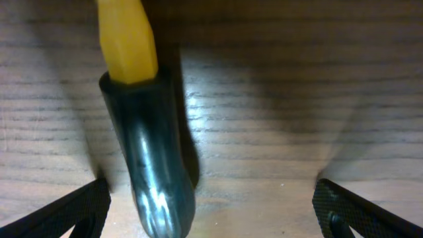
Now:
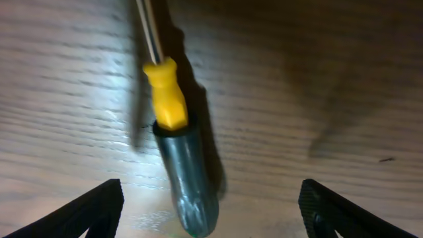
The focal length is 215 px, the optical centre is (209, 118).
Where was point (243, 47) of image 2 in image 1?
out of view
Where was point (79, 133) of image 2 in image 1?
[30, 123]
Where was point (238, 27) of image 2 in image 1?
out of view
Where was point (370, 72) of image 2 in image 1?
out of view
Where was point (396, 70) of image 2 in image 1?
out of view
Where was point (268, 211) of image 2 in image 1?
[300, 196]
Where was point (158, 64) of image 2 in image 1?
out of view
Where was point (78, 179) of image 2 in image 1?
[53, 187]
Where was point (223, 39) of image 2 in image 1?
out of view
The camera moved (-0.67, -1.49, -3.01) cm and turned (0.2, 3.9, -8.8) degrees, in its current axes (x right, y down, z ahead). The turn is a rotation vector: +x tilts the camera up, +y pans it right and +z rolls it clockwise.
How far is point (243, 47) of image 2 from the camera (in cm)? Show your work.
Match in image 1: out of view, so can't triangulate
Depth by eye ≈ 7.4 cm
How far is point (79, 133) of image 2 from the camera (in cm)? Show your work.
Match in image 1: (30, 123)
Lens distortion: small
With the camera's turn undone = (30, 123) rotated by (-0.2, -3.9, 8.8) degrees = (5, 94)
Disparity in x = 5 − 79 = -74 px
Pixels from centre = 5 − 209 = -204 px
Depth = (focal length × move right − pixels from centre × move ahead) ÷ disparity = (215 × (-0.67) − (-204) × (-3.01)) ÷ (-74) = (-144.05 − 614.04) ÷ (-74) = -758.09 ÷ (-74) = 10.2 cm
